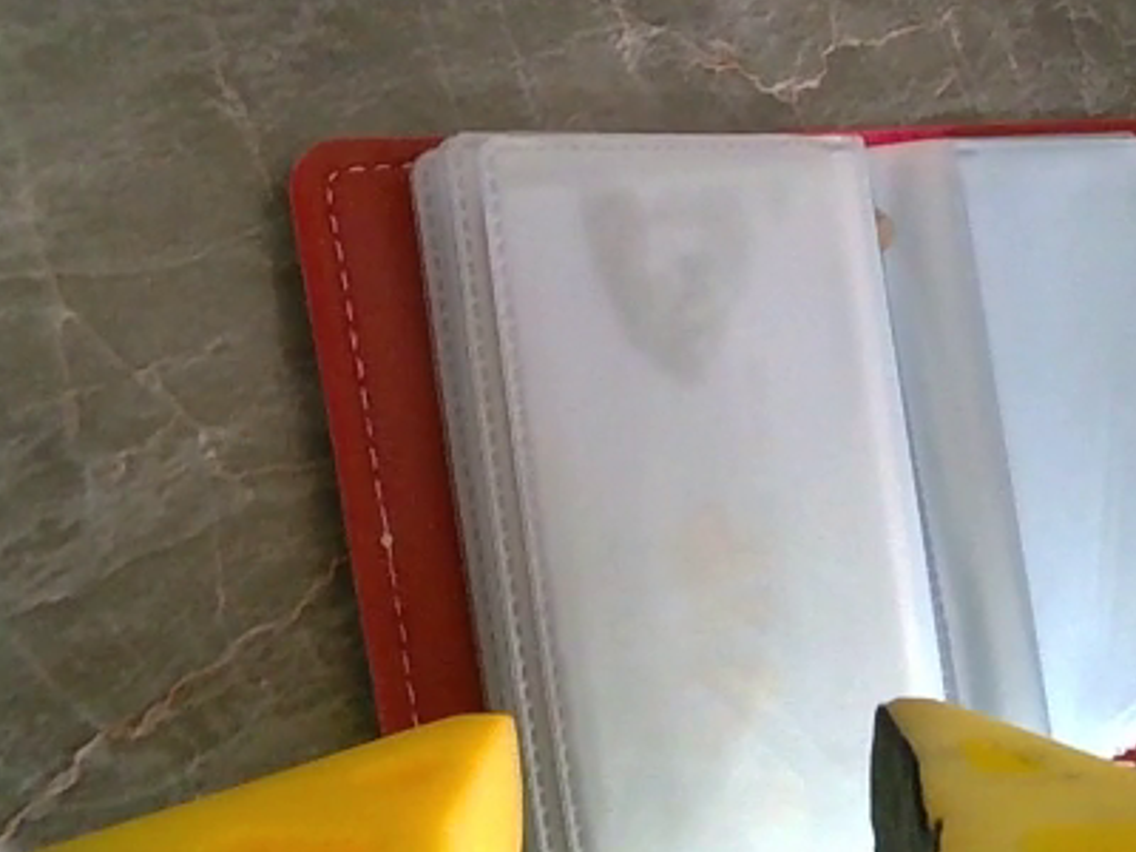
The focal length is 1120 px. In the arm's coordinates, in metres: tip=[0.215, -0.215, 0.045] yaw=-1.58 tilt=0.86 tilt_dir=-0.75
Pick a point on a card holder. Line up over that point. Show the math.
Card holder: at (751, 518)
Spot straight below the gripper: (554, 722)
Offset right in the image ≈ 0.026 m
Offset up in the image ≈ 0.019 m
Image right, in the arm's axes = (cos(yaw), sin(yaw)) = (cos(-1.58), sin(-1.58)) = (-0.009, -1.000)
Image up, in the arm's axes = (-sin(yaw), cos(yaw)) = (1.000, -0.009)
Move = offset right × image right + offset up × image up = 0.026 × (-0.009, -1.000) + 0.019 × (1.000, -0.009) = (0.019, -0.026) m
New position = tip + move = (0.215, -0.215) + (0.019, -0.026) = (0.234, -0.241) m
Distance to move = √(0.019² + (-0.026)²) = 0.032 m
Already lined up (within 0.02 m)? 0.032 ≥ 0.02, so no
